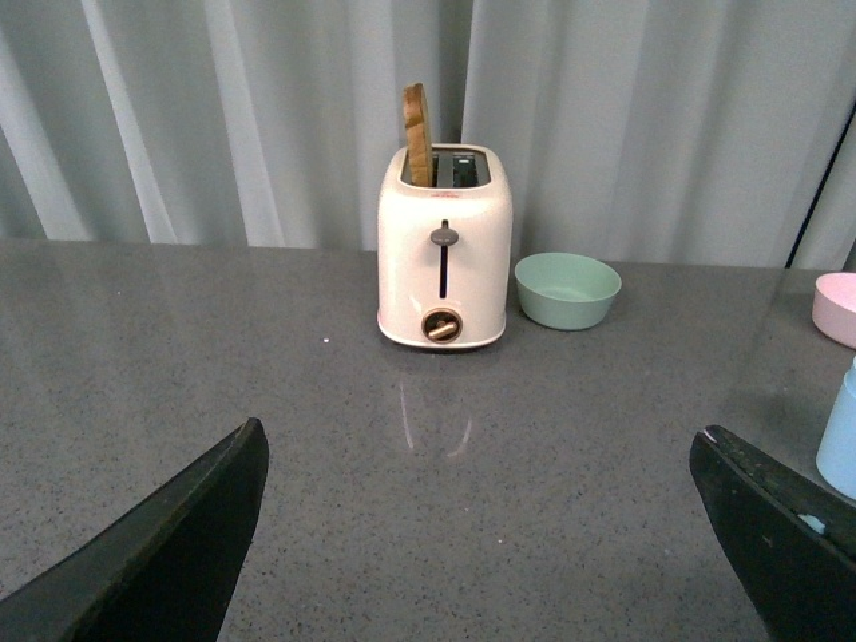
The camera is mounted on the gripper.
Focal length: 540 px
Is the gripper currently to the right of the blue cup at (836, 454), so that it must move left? No.
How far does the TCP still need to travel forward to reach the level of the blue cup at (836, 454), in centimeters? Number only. 22.5
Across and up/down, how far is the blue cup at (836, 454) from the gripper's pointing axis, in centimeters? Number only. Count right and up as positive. 30.6, -21.7
